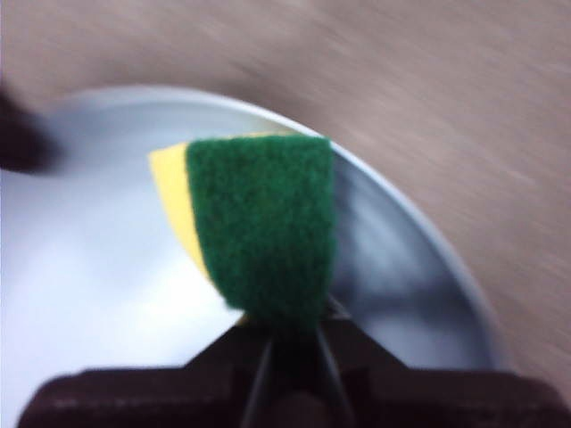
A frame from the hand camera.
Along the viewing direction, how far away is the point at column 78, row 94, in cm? 32.1 cm
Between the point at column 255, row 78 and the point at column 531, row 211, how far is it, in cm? 24.4 cm
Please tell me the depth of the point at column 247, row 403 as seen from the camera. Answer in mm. 68 mm
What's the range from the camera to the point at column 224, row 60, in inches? 13.7 in
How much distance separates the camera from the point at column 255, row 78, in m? 0.341 m
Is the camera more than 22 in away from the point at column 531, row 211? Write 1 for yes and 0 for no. 0
